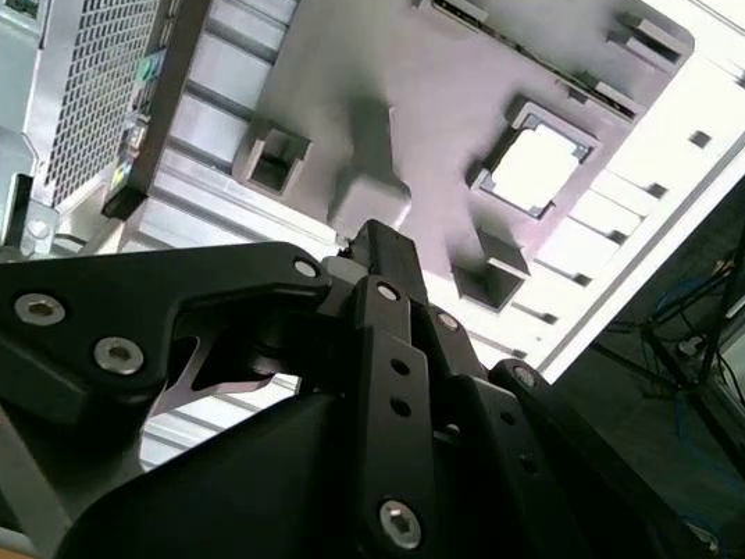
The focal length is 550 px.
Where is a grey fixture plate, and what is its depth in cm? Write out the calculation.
Location: (362, 42)
Edges: (294, 19), (605, 164)
Size in pixels = √((605 - 294)² + (164 - 19)²) = 343 px
Physical size ≈ 21.6 cm
Depth = focal length × physical size / size in pixels = 550 × 21.6 / 343 = 34.6 cm
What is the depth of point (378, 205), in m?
0.23
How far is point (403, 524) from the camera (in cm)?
6.7
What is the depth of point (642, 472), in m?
1.70
